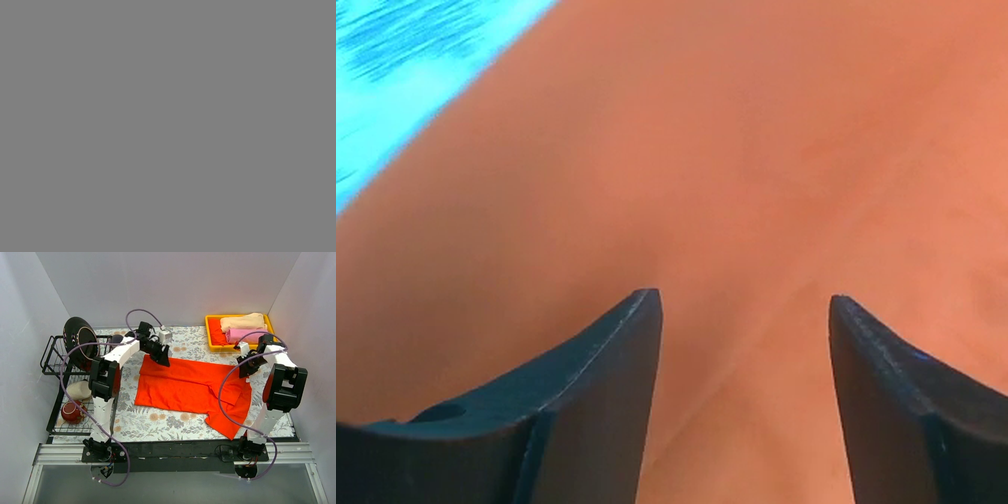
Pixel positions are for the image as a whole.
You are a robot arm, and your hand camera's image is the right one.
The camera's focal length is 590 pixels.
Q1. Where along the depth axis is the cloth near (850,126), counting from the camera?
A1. It's roughly 239 mm from the lens.

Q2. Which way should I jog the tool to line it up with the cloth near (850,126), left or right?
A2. Right, judging by the image.

